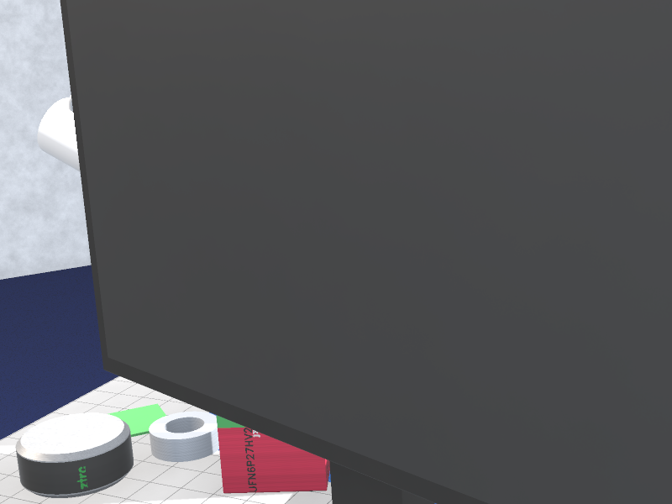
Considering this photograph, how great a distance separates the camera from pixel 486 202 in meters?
0.440

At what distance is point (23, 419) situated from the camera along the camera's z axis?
267.0 cm

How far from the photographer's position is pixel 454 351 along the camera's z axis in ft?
1.548

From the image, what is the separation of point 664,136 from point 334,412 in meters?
0.245

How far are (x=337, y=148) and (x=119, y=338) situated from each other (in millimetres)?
268

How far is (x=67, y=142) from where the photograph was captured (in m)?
1.283

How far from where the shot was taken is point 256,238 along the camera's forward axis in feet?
1.849

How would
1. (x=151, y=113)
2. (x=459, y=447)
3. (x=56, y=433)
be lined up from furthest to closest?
(x=56, y=433) > (x=151, y=113) > (x=459, y=447)

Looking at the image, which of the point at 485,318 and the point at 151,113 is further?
the point at 151,113

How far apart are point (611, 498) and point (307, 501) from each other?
0.339m

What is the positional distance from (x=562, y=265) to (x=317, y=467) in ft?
1.195

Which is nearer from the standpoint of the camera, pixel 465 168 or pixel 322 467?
pixel 465 168

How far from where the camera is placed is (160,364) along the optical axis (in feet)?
2.182

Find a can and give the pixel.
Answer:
(75, 455)

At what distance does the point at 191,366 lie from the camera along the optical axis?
63.9 centimetres

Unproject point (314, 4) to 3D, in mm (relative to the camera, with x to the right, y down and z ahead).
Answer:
(-10, -119, 493)

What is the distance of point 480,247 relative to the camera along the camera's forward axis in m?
0.448

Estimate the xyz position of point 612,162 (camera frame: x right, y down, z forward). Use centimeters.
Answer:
(10.5, -3.4, 39.1)
